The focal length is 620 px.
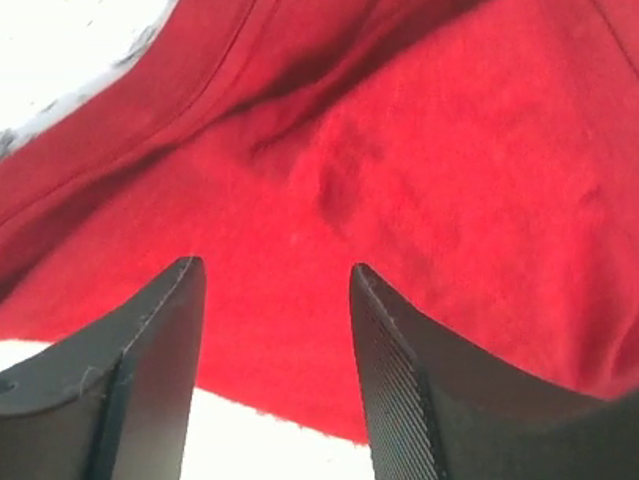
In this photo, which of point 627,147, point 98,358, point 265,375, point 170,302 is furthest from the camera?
point 265,375

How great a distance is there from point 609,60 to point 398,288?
10.3cm

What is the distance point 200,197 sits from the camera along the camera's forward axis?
0.189 m

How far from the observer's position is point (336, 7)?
0.166 meters

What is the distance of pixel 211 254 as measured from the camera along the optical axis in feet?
0.675

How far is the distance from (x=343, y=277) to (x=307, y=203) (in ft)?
0.125

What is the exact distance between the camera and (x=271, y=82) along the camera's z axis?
174 millimetres

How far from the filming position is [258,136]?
17.8 centimetres

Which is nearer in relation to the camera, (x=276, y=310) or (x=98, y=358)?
(x=98, y=358)

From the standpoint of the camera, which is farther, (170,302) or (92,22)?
(92,22)

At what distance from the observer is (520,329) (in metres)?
0.261

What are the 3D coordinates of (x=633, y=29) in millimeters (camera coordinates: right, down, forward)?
(90, -60, 178)

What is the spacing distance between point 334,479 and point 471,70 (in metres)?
0.235

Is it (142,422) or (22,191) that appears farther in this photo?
(22,191)

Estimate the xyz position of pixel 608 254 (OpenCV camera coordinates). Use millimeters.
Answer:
(109, 5, 242)

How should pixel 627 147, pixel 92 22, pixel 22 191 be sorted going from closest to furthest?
pixel 92 22
pixel 22 191
pixel 627 147

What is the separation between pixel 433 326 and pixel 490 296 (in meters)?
0.151

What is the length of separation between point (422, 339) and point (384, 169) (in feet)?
0.356

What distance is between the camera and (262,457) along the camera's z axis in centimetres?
30.8

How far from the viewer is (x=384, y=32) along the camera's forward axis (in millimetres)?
169

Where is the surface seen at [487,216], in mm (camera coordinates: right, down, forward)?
(58, -9, 220)

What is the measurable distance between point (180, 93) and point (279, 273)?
2.99 inches

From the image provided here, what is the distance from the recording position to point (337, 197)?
201mm
